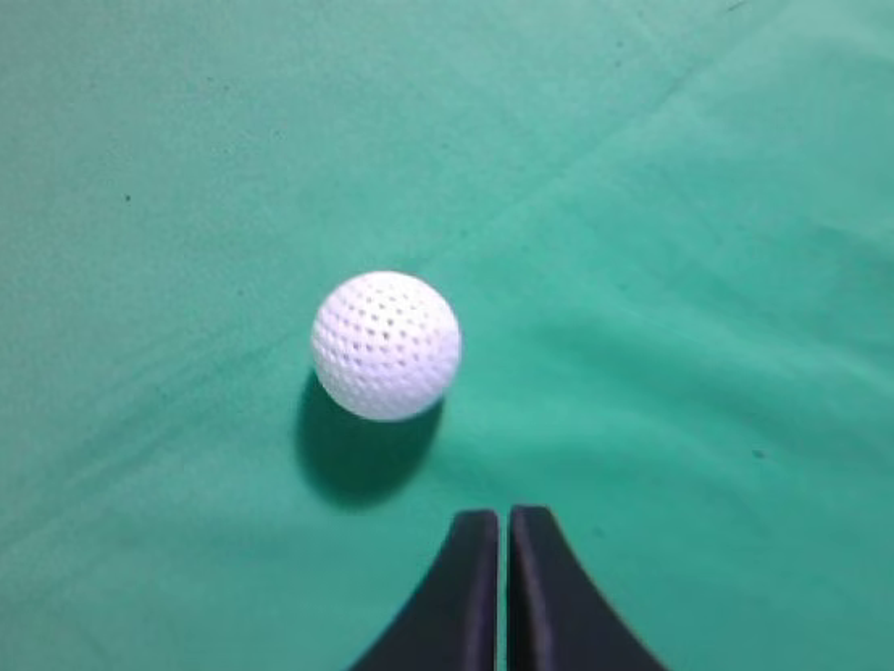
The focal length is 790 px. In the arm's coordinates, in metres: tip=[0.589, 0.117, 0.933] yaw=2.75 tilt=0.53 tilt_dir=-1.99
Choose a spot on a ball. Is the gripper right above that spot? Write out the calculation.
Ball: at (384, 334)
Going straight down, the gripper lands at: (496, 532)
Offset right in the image: about -0.030 m
Offset up in the image: about 0.051 m
Image right, in the arm's axes = (cos(yaw), sin(yaw)) = (cos(2.75), sin(2.75)) = (-0.924, 0.382)
Image up, in the arm's axes = (-sin(yaw), cos(yaw)) = (-0.382, -0.924)
Move = offset right * image right + offset up * image up = -0.030 * (-0.924, 0.382) + 0.051 * (-0.382, -0.924) = (0.008, -0.059) m
Target = tip + move = (0.589, 0.117) + (0.008, -0.059) = (0.597, 0.058) m
Distance to move = sqrt(0.008^2 + (-0.059)^2) = 0.060 m
Lined up (within 0.02 m)? 0.060 >= 0.02, so no
